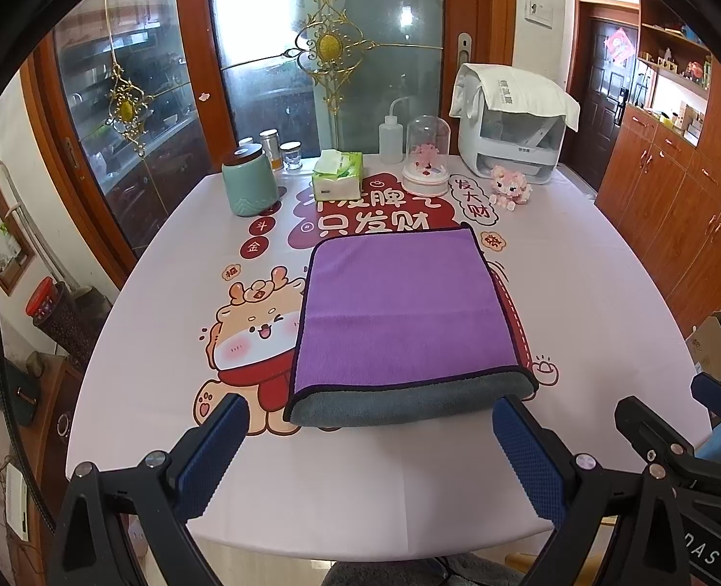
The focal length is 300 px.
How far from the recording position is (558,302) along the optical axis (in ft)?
1.33

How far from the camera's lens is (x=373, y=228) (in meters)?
0.54

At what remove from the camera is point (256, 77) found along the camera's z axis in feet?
2.06

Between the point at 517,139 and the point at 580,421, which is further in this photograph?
the point at 517,139

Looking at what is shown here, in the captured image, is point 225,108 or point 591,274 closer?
point 591,274

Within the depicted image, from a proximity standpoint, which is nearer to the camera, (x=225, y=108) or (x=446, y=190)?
(x=446, y=190)

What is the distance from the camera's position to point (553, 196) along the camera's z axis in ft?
2.08

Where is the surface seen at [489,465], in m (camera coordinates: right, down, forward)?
(0.141, 0.186, 0.263)

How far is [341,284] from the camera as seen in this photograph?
1.456 feet

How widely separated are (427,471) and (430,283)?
265 millimetres

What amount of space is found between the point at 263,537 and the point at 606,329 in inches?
22.30

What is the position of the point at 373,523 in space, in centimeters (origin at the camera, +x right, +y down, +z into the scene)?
(1.1, 23.0, 23.4)

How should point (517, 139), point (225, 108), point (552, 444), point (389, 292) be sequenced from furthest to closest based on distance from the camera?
1. point (225, 108)
2. point (517, 139)
3. point (389, 292)
4. point (552, 444)

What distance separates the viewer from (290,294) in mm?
444

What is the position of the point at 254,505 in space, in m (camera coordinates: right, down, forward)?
(-0.116, 0.226, 0.246)

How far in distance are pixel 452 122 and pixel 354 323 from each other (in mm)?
681

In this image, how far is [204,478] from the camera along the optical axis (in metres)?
0.07

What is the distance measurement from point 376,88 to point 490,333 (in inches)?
28.52

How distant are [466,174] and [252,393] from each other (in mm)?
690

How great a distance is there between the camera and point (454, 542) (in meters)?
0.21

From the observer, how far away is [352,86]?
693mm

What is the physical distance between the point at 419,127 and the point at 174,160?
1.84 m

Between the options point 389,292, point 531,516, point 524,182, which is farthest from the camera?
point 524,182
